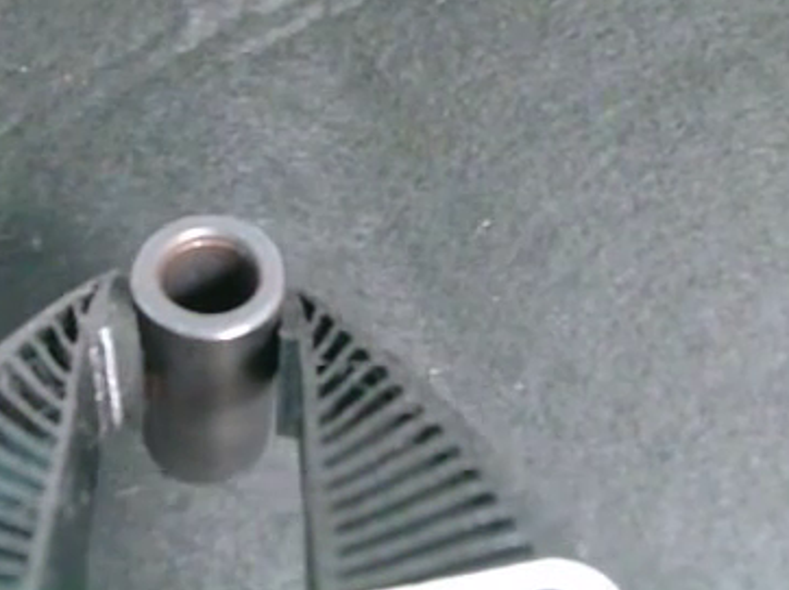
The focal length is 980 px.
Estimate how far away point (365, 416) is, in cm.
10.3
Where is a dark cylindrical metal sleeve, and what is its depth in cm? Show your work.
Location: (205, 397)
Edge pixels: (142, 349), (280, 349)
Span in pixels = 280 - 142 = 138 px
Physical span ≈ 1.7 cm
Depth = focal length * physical span / span in pixels = 980 * 1.7 / 138 = 12.1 cm
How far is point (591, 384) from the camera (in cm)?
18.0
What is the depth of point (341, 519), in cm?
9.0
